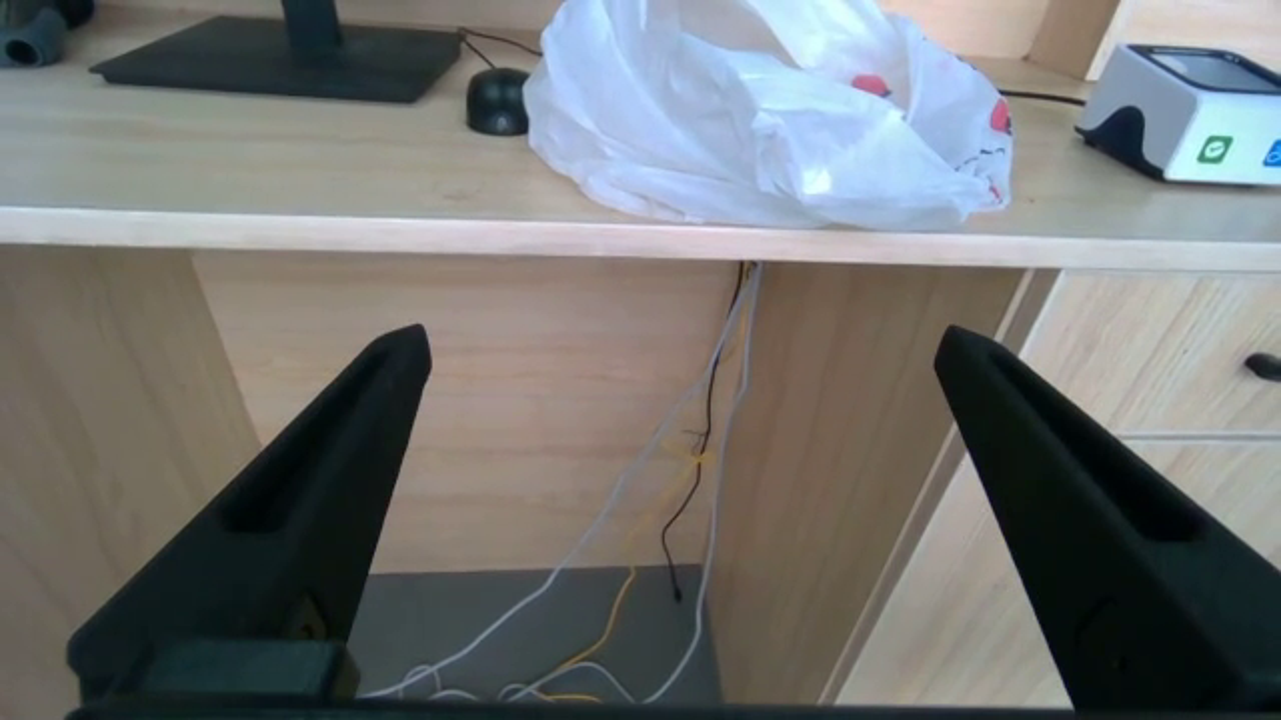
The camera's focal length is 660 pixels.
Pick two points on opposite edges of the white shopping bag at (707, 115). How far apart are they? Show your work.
Real size ≈ 29.3 cm
Edge pixels: (529, 115), (1007, 115)
Size in pixels = 1007 − 529 = 478 px
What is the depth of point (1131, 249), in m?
0.378
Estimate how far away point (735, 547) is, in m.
0.948
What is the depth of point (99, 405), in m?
0.658
